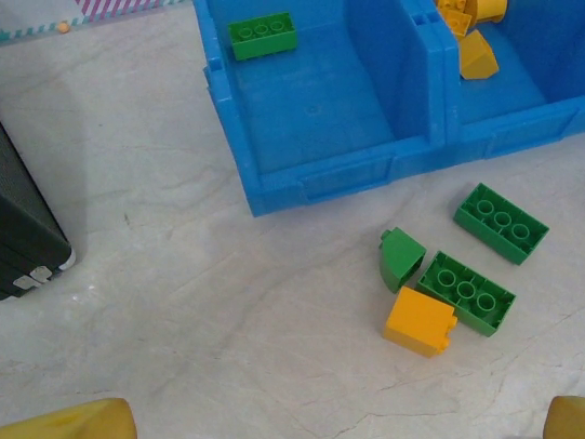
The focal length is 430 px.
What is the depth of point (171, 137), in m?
0.39
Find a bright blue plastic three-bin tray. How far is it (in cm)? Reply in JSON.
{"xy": [368, 107], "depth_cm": 40.0}
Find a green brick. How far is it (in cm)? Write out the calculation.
Pixel: (486, 215)
Opposite edges: (465, 201), (534, 248)
Span in pixels = sqrt((534 - 465)^2 + (248 - 201)^2) = 83 px
Physical span ≈ 6.3 cm
Distance = focal length * physical span / span in pixels = 430 * 6.3 / 83 = 32.6 cm
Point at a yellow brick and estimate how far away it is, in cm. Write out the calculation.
Pixel: (421, 321)
Opposite edges: (391, 311), (447, 335)
Span in pixels = sqrt((447 - 391)^2 + (335 - 311)^2) = 61 px
Physical span ≈ 4.0 cm
Distance = focal length * physical span / span in pixels = 430 * 4.0 / 61 = 28.2 cm
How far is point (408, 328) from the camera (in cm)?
28.3
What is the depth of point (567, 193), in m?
0.36
